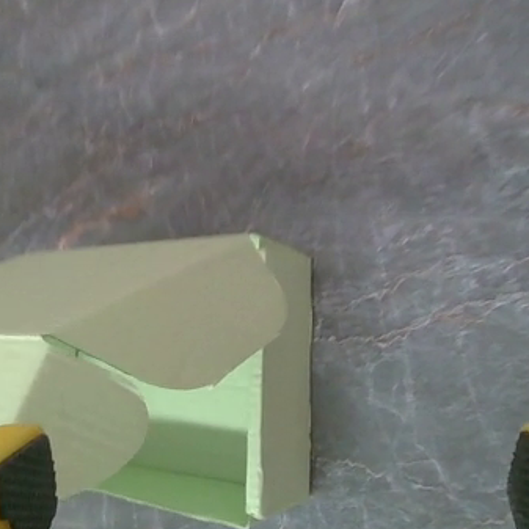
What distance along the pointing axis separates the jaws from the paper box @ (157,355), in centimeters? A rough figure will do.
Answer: I'd say 8 cm.
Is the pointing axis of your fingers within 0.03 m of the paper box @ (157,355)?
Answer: No
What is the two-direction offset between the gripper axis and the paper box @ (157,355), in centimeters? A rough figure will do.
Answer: It's 4 cm left and 4 cm down in the gripper's frame.
